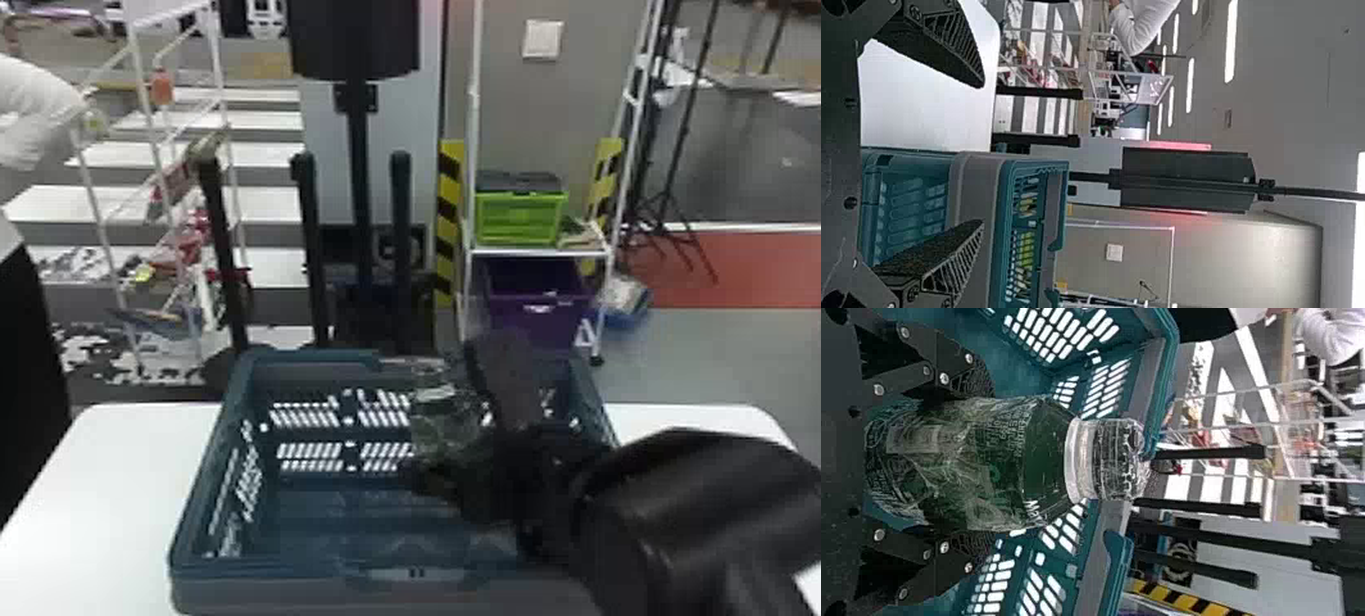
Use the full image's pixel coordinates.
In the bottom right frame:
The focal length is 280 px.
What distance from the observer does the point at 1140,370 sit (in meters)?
0.341

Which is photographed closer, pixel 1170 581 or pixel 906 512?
pixel 906 512

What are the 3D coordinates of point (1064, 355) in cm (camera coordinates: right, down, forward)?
(-5.1, -16.5, 43.2)

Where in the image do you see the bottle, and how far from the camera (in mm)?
[994, 466], 125 mm

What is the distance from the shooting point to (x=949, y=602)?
37.1 cm

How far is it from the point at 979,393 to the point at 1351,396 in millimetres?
6255

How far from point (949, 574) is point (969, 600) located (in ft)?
0.951

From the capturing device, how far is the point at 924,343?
0.410 ft

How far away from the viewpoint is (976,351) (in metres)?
0.398

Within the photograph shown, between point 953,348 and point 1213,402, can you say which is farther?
point 1213,402

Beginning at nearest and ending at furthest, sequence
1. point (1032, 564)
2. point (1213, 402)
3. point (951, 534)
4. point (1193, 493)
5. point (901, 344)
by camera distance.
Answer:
point (901, 344), point (951, 534), point (1032, 564), point (1193, 493), point (1213, 402)

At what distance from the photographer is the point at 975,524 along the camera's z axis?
0.143m

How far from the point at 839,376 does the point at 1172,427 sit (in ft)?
6.197

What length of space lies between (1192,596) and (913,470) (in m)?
1.976

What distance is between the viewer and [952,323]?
373 mm

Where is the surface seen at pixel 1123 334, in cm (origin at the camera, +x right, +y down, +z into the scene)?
(3.4, -16.4, 36.1)

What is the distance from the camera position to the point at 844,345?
84 mm

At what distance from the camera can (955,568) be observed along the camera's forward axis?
0.143 metres
